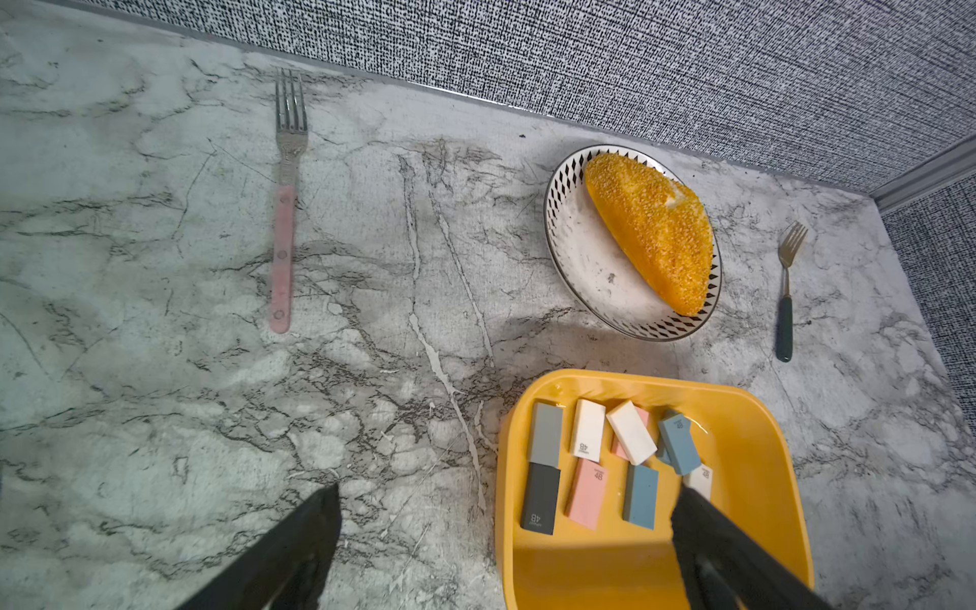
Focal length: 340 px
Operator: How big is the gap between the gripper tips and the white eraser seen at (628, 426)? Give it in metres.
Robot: 0.222m
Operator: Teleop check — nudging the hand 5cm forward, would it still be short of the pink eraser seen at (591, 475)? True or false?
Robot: true
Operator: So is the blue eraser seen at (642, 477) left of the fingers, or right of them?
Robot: right
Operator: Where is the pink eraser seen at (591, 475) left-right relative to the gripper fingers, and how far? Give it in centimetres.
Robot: 7.4cm to the right
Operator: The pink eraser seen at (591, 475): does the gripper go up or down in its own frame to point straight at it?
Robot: down
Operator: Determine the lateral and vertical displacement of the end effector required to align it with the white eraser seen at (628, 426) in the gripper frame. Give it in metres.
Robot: 0.108m to the right; 0.121m down
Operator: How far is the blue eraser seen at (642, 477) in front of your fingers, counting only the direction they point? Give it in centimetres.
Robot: 13.4cm
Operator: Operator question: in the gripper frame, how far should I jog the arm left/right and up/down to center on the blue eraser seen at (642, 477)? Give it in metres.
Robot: 0.120m to the right; 0.158m down
